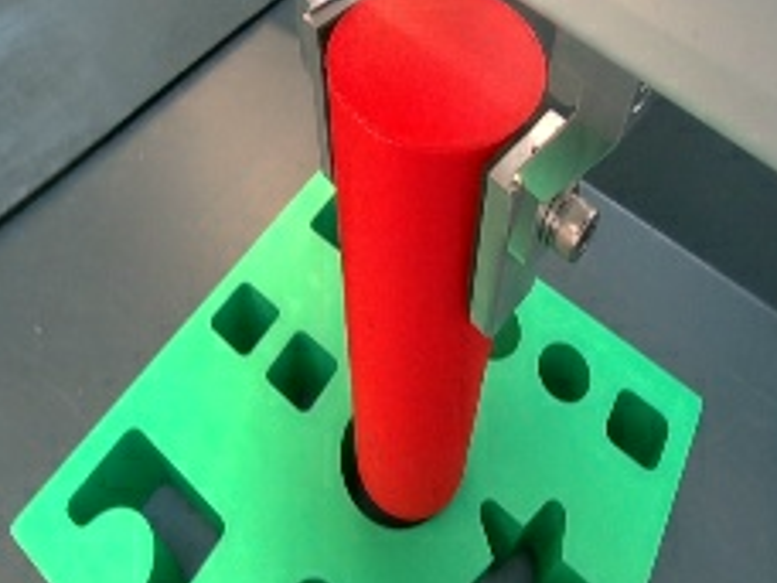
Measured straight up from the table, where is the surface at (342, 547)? Its height is 0.049 m.
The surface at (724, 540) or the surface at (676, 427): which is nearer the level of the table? The surface at (724, 540) is lower.
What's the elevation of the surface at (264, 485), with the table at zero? It's 0.049 m up.
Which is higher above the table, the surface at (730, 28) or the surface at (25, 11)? It's the surface at (730, 28).
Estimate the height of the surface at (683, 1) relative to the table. Its height is 0.240 m.
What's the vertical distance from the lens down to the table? The camera is at 0.275 m.
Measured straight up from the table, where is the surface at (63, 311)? Its height is 0.000 m.
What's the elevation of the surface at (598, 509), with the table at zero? It's 0.049 m up.
